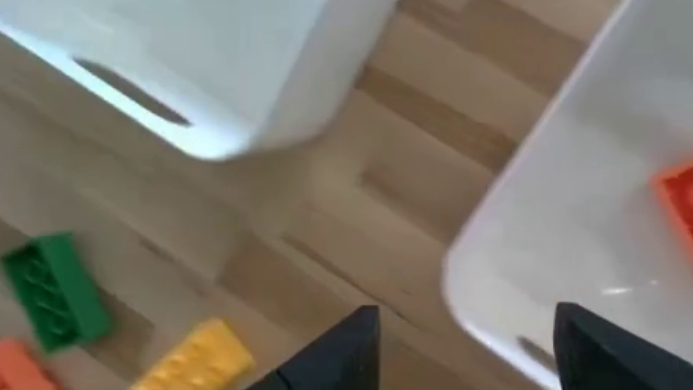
Tapping the green block at (46, 274) on its left edge sends it which way, away from the centre or toward the centre of the image?
Toward the centre
To centre the green block at (46, 274) in the next shot, should the wrist yaw left or right?
Left
